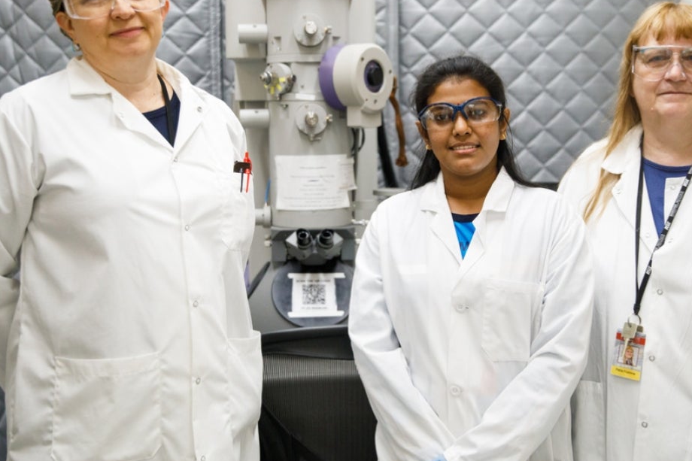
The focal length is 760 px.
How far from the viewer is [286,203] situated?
1.96m

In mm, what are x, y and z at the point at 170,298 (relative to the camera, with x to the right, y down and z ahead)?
(-291, 113, 1269)

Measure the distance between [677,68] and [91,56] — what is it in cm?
105

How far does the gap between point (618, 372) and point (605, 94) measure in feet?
5.53

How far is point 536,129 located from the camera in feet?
9.16

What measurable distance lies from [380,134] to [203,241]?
47.7 inches

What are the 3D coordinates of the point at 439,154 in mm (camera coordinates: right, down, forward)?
(174, -141, 1395)

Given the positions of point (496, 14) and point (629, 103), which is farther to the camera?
point (496, 14)

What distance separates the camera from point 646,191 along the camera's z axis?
4.71 feet

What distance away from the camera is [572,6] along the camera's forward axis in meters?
2.72

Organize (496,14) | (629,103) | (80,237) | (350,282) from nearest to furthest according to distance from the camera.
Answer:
(80,237) < (629,103) < (350,282) < (496,14)

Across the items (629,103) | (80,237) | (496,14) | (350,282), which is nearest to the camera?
(80,237)

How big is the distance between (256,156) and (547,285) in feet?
3.55

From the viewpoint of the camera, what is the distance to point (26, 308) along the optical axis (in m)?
1.27

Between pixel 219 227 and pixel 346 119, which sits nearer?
pixel 219 227

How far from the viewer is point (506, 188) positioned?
1.40m

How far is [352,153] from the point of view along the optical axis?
2.06 metres

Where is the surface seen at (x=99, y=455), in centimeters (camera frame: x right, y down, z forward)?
(-40, 37, 125)

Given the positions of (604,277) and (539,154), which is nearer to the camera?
(604,277)

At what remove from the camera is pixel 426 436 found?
1296 millimetres

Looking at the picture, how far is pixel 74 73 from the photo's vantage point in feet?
4.33

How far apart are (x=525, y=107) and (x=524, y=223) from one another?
1.52m

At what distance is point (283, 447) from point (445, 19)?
1.68 meters
